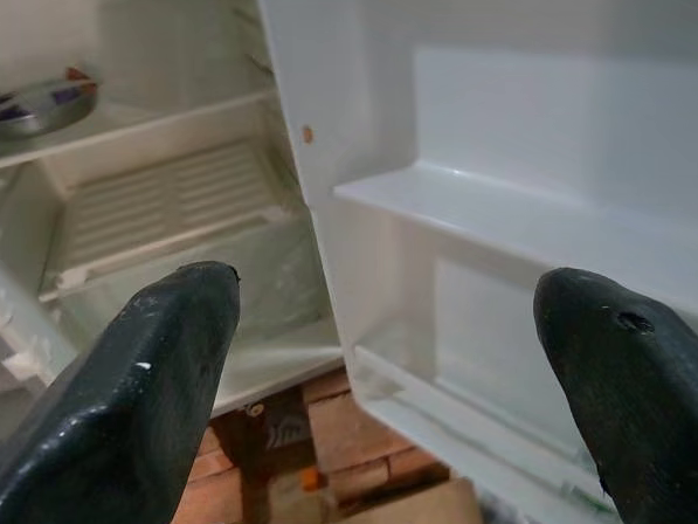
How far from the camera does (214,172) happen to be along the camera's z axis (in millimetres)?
793

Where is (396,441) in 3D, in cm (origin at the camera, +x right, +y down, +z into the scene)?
(7.8, 28.9, 76.1)

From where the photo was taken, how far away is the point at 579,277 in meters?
0.090

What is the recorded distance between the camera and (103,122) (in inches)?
23.50

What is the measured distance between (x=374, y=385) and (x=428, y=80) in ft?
1.267

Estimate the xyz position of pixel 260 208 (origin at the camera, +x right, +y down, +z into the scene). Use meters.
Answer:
(-0.129, -0.078, 0.694)

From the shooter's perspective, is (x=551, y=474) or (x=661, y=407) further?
(x=551, y=474)

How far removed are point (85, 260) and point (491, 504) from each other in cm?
75.8

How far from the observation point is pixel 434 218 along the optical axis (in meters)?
0.374

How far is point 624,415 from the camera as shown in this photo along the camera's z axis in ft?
0.233

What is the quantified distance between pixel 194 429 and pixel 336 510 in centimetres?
81.4

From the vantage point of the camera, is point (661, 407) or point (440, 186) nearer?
point (661, 407)

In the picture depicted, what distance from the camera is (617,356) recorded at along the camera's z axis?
0.072 m

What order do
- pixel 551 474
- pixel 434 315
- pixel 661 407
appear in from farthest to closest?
pixel 434 315, pixel 551 474, pixel 661 407

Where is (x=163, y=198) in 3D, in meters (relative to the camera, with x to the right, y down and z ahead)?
(-0.293, -0.101, 0.751)

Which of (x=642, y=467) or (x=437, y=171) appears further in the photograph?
(x=437, y=171)

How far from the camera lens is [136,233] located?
0.689 m

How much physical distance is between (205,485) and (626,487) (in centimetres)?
89.4

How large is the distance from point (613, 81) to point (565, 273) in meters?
0.245

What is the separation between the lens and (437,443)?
576mm

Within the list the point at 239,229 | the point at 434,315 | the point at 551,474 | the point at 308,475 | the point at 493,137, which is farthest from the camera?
the point at 308,475

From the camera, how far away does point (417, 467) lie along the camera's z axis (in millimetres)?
813

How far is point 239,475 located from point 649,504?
897 millimetres
